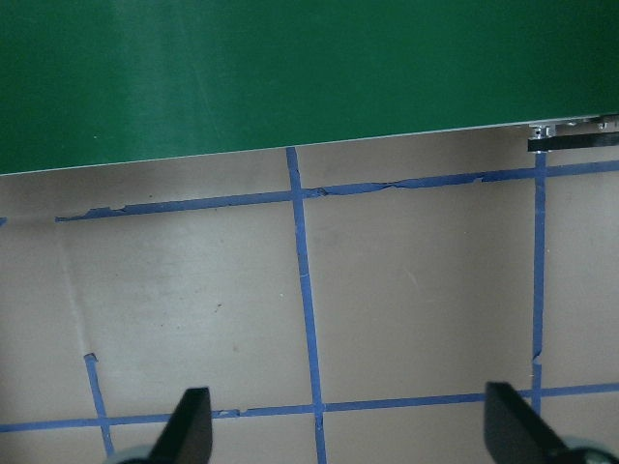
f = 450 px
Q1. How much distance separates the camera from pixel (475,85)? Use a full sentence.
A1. From the lens, pixel (475,85) is about 357mm away.

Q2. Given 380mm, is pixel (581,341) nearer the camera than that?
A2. No

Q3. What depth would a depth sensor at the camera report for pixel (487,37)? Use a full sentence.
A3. Pixel (487,37) sits 350mm from the camera.

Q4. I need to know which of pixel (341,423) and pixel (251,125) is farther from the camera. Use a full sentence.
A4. Between pixel (251,125) and pixel (341,423), the one that lies farther from the camera is pixel (341,423).

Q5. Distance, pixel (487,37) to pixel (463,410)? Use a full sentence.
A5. As the crow flies, pixel (487,37) to pixel (463,410) is 385mm.

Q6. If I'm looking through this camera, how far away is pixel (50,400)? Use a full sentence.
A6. The z-distance from the camera to pixel (50,400) is 512mm.

